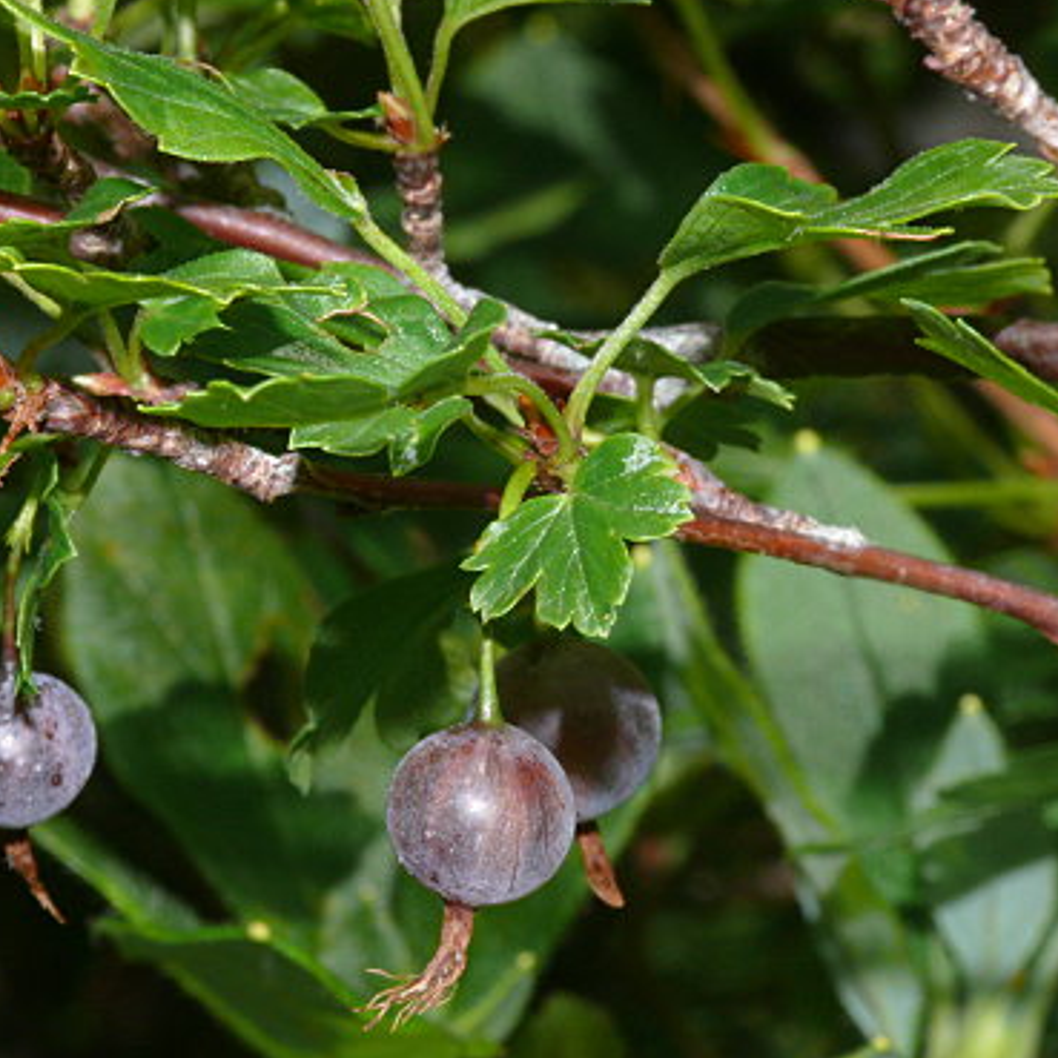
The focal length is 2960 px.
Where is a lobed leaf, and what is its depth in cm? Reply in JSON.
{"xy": [875, 213], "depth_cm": 15.6}
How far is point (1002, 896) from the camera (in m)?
0.23
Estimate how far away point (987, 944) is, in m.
0.23
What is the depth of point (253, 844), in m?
0.23
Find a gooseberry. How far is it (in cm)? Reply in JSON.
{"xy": [471, 838], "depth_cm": 15.7}
